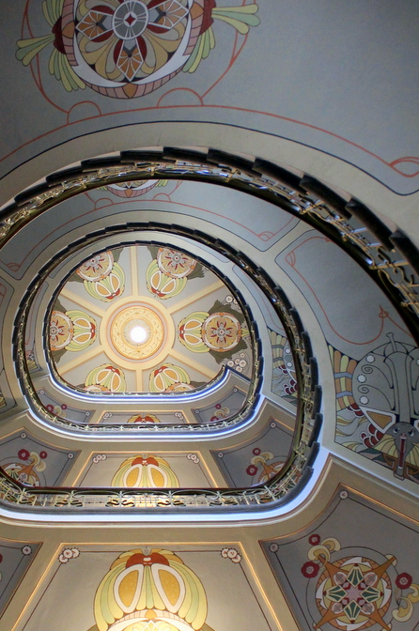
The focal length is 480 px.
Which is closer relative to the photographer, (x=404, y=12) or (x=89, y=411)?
(x=404, y=12)

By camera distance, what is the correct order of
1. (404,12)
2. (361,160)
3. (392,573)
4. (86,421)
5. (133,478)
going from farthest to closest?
(86,421) > (133,478) > (392,573) > (361,160) > (404,12)

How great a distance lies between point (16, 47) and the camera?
3.43 m

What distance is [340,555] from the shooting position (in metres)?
6.02

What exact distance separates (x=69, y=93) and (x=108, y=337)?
11.5 m

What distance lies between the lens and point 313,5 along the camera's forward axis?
3.26m

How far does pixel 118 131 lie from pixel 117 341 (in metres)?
11.3

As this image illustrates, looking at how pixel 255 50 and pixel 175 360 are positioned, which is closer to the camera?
pixel 255 50

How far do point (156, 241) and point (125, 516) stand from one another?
637 cm

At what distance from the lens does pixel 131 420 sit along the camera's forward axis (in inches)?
478

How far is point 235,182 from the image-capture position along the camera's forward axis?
16.7 ft

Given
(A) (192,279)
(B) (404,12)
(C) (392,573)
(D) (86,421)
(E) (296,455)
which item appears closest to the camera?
(B) (404,12)

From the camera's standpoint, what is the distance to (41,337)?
36.5 ft

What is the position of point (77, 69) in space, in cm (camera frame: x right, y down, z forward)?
(-98, -181, 360)

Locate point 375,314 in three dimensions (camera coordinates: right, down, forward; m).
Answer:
(2.10, 0.00, 6.18)

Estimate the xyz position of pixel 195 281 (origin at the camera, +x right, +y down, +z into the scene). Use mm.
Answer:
(-425, -990, 14317)

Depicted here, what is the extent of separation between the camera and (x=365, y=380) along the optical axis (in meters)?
6.41

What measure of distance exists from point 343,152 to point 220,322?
1026 cm

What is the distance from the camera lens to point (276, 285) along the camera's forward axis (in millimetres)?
7352

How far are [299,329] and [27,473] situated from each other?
6.00 metres

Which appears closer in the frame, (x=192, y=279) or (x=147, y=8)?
(x=147, y=8)

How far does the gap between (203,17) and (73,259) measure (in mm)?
7532

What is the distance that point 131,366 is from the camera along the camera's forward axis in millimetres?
15012
